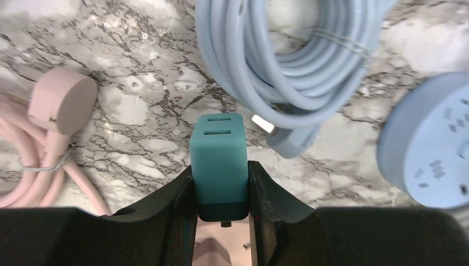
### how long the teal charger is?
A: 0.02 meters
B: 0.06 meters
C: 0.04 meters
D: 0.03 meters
B

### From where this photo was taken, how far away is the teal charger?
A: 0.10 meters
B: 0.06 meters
A

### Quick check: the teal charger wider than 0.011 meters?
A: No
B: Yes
B

